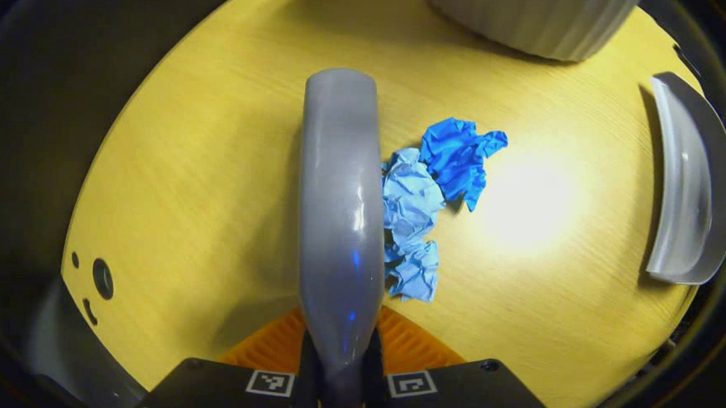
what's the real distance the spot at pixel (x=249, y=294) to the spot at pixel (x=476, y=213)
Approx. 6.4 inches
How far from the camera would you say the tabletop at (x=529, y=201) is?
Approx. 5.9 inches
the depth at the spot at pixel (x=209, y=205)?
Approx. 7.0 inches
Depth check: which is nearer the camera, the spot at pixel (x=229, y=107) or the spot at pixel (x=476, y=213)?
The spot at pixel (x=476, y=213)
Range to the spot at pixel (x=486, y=34)?
Approx. 6.1 inches
Can you tell me whether the spot at pixel (x=249, y=294) or the spot at pixel (x=261, y=10) is closer to the camera?
The spot at pixel (x=249, y=294)
Distance between the spot at pixel (x=229, y=107) and the spot at pixel (x=486, y=34) please
Approx. 8.8 inches
Quick check: how far is the spot at pixel (x=209, y=205) from the tabletop at (x=529, y=201)?
Approx. 8.9 inches
